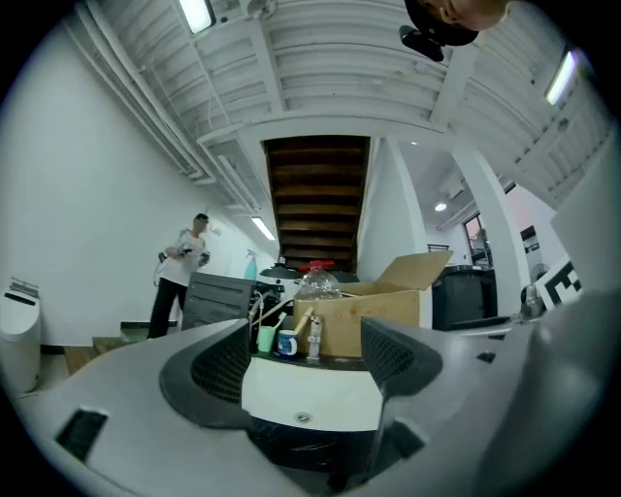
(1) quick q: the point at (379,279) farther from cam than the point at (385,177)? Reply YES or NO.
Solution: NO
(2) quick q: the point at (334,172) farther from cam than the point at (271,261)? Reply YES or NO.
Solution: NO
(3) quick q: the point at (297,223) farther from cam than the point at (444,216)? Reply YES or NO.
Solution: NO
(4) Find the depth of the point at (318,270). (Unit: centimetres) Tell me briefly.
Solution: Roughly 83 cm.
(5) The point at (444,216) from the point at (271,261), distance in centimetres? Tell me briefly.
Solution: About 724 cm.
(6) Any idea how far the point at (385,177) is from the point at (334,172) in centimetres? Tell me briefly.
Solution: About 64 cm apart.
